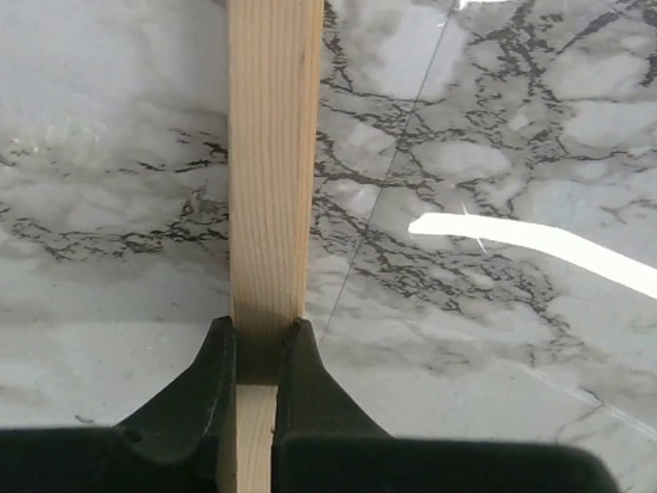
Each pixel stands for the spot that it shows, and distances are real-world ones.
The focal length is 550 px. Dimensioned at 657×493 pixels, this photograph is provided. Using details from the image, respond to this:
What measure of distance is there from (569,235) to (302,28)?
0.105 meters

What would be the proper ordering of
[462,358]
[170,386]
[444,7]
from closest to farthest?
[170,386]
[444,7]
[462,358]

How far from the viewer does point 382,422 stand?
7.49 inches

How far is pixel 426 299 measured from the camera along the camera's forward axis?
0.547ft

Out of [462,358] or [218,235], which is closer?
[218,235]

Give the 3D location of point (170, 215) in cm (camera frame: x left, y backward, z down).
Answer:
(4.0, -13.6, -0.8)

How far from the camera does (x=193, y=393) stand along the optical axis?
92 mm

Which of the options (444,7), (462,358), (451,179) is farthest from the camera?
(462,358)

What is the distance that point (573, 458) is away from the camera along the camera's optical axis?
0.034m

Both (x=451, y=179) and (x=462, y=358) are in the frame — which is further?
(x=462, y=358)

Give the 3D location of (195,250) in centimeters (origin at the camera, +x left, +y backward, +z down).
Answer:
(3.5, -14.2, 0.1)

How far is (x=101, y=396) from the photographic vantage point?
160 mm

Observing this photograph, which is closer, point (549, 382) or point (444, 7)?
point (444, 7)

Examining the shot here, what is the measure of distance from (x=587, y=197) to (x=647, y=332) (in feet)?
0.218

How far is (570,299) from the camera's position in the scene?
0.589 feet

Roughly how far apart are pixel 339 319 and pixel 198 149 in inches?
2.58

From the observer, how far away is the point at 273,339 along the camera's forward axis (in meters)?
0.135

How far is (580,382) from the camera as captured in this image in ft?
0.661

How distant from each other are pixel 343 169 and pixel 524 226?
2.28 inches

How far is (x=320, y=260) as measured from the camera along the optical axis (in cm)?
15.2

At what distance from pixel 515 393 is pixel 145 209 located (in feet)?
0.465

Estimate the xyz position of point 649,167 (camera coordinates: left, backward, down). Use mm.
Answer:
(-89, -160, -22)

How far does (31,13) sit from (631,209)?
16.3 centimetres
